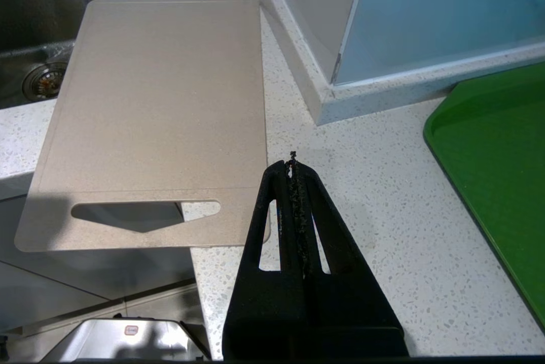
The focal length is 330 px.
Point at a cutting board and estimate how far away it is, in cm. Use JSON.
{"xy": [156, 136], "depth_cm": 36.9}
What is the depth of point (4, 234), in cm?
45.9
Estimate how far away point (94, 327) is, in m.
0.779
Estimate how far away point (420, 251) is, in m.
0.316
